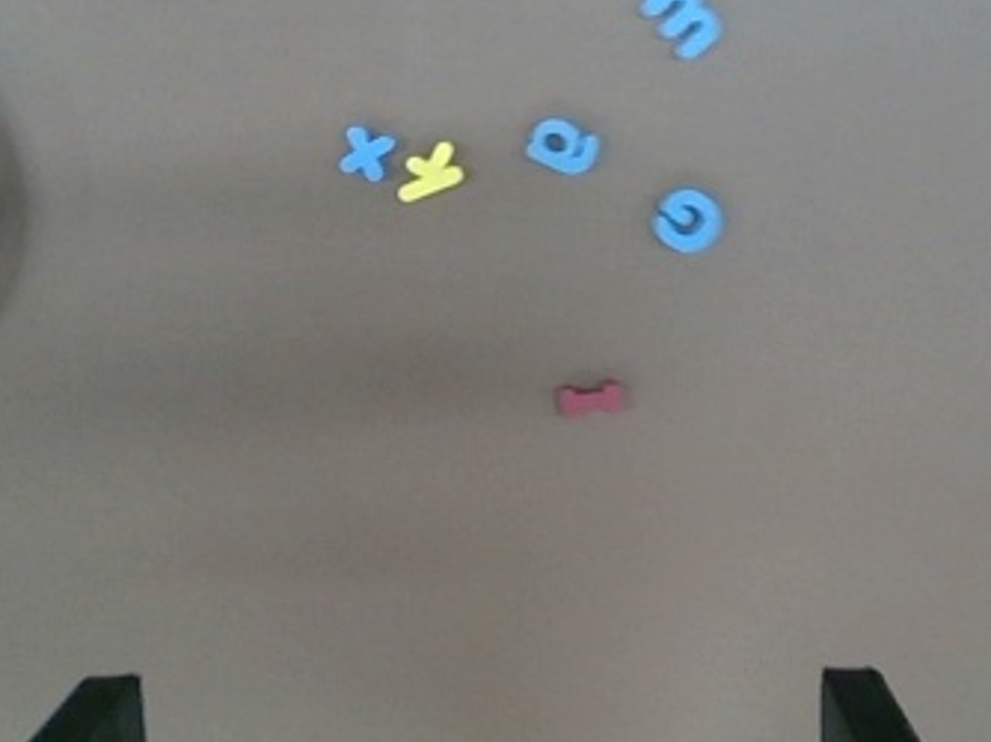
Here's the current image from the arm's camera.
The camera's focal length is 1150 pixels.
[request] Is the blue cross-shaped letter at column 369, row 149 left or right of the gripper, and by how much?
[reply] 82 mm left
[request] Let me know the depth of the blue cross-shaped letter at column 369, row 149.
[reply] about 588 mm
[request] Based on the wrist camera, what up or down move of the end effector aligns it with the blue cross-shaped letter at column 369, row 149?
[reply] 74 mm up
